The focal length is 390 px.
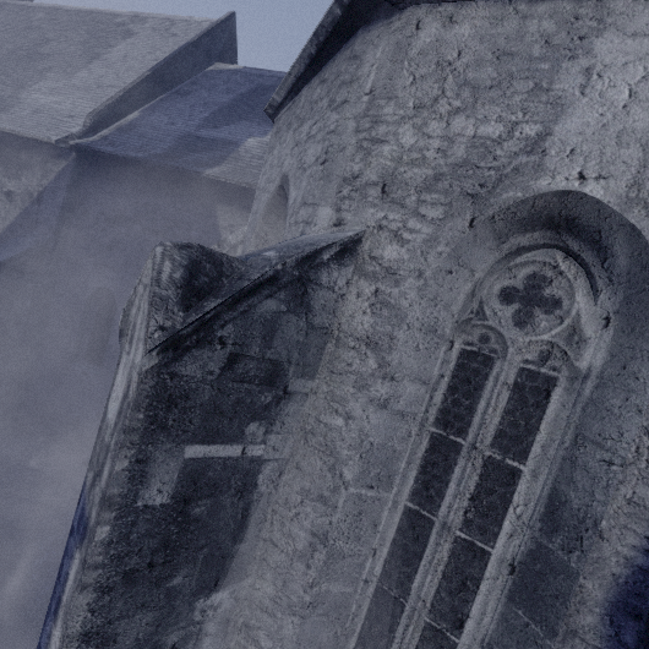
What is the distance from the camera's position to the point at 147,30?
517 inches

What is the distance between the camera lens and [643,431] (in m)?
2.09

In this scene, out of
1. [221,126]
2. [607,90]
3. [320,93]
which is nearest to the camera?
[607,90]

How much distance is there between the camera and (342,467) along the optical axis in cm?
273

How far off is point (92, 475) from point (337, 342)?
180 centimetres

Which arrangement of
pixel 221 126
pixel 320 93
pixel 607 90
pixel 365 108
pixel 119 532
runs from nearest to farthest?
pixel 119 532, pixel 607 90, pixel 365 108, pixel 320 93, pixel 221 126

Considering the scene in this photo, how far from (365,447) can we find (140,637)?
1909 mm

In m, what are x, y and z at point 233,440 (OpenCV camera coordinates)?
(-0.60, 0.76, 2.51)

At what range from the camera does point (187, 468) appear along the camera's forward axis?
7.71 feet

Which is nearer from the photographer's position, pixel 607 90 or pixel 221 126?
pixel 607 90

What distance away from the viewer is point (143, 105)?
428 inches

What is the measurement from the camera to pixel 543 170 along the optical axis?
2.41 meters

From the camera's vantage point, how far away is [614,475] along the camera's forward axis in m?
2.12

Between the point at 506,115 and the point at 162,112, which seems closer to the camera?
the point at 506,115

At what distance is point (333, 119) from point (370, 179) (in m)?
0.74

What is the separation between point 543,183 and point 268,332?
186 centimetres

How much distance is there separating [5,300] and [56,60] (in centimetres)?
822

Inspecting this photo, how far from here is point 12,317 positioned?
29.8 feet

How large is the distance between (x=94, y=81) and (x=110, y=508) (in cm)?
1297

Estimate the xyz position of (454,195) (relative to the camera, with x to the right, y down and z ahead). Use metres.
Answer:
(0.84, -0.83, 2.60)

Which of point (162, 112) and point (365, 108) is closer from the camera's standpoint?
point (365, 108)

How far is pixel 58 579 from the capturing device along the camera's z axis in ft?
7.99

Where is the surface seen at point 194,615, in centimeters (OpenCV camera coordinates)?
(-92, 205, 264)
